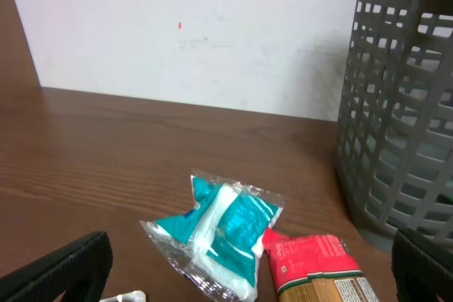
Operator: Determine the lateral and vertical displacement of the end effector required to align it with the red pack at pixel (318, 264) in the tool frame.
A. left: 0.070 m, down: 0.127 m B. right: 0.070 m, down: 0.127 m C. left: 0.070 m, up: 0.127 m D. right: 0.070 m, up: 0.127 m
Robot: B
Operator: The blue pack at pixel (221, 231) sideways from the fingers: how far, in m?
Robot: left: 0.017 m
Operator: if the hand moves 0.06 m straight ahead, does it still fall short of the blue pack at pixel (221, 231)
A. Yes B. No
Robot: A
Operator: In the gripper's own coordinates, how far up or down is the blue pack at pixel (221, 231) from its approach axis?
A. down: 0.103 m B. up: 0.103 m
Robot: A
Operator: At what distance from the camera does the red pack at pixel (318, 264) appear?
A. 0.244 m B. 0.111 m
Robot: A
